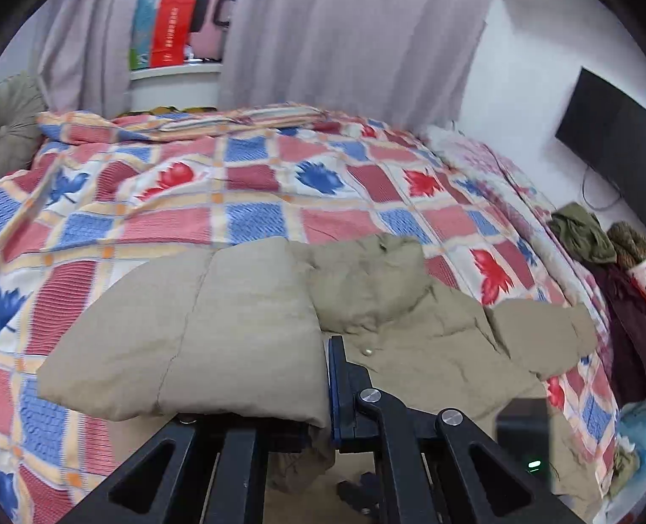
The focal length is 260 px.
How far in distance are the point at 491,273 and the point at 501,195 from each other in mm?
440

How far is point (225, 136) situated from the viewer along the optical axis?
0.552 m

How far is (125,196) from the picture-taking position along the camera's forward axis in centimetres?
33.0

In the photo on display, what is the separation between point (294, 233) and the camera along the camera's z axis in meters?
0.422

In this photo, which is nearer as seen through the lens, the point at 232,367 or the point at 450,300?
the point at 232,367

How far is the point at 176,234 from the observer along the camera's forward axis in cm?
33.3

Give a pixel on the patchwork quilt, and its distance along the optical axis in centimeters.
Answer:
[250,198], 42.5 centimeters

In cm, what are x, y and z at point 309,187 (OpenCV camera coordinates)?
(-2.6, -14.1, 48.4)

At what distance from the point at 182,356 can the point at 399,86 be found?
3.709 feet

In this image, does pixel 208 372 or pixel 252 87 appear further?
pixel 252 87

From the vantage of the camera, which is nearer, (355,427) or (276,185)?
(355,427)

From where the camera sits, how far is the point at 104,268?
264 mm

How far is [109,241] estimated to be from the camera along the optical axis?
28.1 centimetres

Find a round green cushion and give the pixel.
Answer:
(5, 127)

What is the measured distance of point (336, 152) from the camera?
60.6 centimetres

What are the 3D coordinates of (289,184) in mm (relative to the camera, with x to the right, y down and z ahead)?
(-60, -143, 465)

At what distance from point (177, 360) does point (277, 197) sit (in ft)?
1.322

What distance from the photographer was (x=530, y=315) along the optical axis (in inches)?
14.52

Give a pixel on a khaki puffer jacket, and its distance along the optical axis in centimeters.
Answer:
(437, 347), 30.4 centimeters

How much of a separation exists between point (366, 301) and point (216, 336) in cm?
24.5

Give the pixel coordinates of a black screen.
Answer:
(606, 127)
